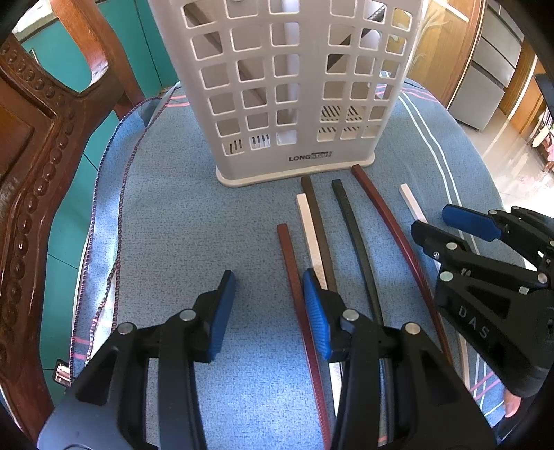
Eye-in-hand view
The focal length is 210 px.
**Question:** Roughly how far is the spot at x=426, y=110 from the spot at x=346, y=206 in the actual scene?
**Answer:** ~19.1 cm

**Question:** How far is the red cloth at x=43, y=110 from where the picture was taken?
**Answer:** I can't find the red cloth in this picture.

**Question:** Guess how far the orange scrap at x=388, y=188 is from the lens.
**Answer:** This image doesn't seem to have an orange scrap in it.

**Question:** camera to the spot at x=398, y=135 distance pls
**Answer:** ~17.2 cm

